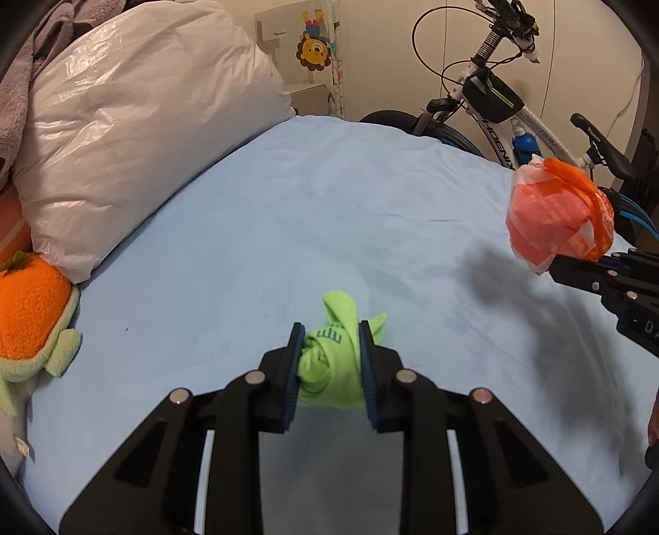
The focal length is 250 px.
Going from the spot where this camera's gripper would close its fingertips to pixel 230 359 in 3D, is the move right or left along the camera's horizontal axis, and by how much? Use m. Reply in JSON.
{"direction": "left", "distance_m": 0.065}

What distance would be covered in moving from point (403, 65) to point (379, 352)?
1.06 metres

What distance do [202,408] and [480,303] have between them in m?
0.18

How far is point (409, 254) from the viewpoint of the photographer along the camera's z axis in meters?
0.20

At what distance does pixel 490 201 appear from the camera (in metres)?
0.24

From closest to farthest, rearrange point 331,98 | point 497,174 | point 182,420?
point 182,420 < point 497,174 < point 331,98

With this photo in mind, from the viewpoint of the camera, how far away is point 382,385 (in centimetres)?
7.6

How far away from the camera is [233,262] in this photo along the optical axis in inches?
7.83

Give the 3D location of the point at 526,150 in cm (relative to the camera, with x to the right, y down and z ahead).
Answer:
(51.2, -30.6, 46.1)

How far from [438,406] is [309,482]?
0.09 metres

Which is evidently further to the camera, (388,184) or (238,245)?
(388,184)

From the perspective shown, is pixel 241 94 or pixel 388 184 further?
pixel 241 94

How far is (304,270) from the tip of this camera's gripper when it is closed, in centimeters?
7.1

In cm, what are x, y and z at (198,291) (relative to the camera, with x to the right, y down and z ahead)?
(-10.6, 1.9, 18.1)

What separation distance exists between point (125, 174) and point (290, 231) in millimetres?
200

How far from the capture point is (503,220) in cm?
22.1

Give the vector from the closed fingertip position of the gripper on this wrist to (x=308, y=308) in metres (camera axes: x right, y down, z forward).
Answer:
(-0.015, -0.007, 0.038)

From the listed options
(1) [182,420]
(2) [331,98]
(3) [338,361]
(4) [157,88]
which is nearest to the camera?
(1) [182,420]

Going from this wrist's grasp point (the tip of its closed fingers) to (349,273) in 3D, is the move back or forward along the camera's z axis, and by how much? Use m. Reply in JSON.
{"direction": "forward", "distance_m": 0.057}

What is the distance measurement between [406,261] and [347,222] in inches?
2.57

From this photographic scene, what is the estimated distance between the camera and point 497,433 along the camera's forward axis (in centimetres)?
4.7

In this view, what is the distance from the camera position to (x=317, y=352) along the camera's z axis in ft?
0.33

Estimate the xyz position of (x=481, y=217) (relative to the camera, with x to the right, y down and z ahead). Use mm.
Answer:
(154, -52, 224)

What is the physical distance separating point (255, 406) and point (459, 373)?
122 mm

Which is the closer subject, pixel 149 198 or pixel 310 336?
pixel 310 336

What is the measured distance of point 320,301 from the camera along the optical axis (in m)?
0.17

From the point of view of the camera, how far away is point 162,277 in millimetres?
192
